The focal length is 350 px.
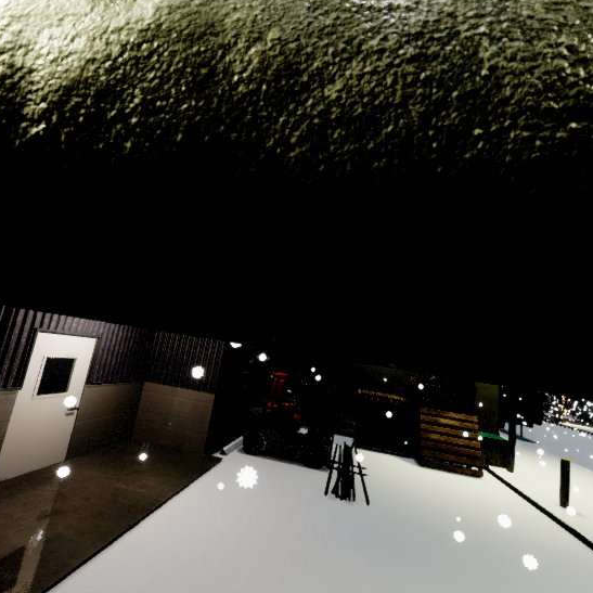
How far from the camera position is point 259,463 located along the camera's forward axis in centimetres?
897

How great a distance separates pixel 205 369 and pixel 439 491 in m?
6.93

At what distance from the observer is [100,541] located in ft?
14.9

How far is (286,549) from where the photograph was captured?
517cm

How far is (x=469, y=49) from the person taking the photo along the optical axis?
56cm

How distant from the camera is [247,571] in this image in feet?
14.7

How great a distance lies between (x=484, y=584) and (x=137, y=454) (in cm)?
708

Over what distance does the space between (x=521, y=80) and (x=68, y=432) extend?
28.5 feet

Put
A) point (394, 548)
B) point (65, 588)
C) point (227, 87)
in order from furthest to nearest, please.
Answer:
1. point (394, 548)
2. point (65, 588)
3. point (227, 87)

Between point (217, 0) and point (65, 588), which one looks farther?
point (65, 588)

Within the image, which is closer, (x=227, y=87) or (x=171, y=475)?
(x=227, y=87)

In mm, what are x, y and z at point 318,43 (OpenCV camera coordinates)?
(38, -435, 601)

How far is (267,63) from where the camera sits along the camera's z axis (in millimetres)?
615

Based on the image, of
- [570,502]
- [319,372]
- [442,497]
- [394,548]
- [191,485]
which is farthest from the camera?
[319,372]

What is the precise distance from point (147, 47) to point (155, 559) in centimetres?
560

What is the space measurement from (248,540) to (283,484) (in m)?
2.65

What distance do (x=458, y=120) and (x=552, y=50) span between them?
17 centimetres

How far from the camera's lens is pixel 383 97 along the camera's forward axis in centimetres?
58

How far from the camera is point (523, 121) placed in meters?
0.54

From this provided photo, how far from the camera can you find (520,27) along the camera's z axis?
0.56m

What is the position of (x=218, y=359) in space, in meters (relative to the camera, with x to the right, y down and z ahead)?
(-2.05, 1.68, 9.19)

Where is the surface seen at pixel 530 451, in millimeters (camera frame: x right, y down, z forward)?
(11616, 7710, 16966)

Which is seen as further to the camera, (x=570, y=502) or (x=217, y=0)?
(x=570, y=502)
